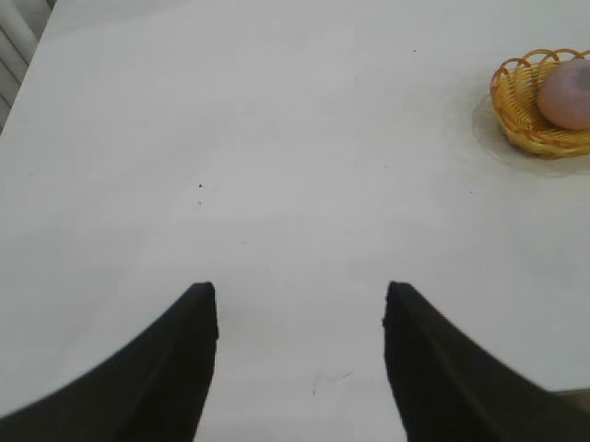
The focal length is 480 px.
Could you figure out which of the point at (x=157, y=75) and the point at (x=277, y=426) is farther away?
The point at (x=157, y=75)

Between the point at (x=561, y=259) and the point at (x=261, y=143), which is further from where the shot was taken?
The point at (x=261, y=143)

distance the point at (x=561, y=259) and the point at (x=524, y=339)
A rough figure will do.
79 mm

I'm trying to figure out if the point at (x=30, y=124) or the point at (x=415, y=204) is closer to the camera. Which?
The point at (x=415, y=204)

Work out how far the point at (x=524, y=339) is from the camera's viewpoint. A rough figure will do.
343 mm

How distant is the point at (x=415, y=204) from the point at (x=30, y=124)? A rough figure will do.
379 mm

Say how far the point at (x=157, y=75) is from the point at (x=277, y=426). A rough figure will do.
376 mm

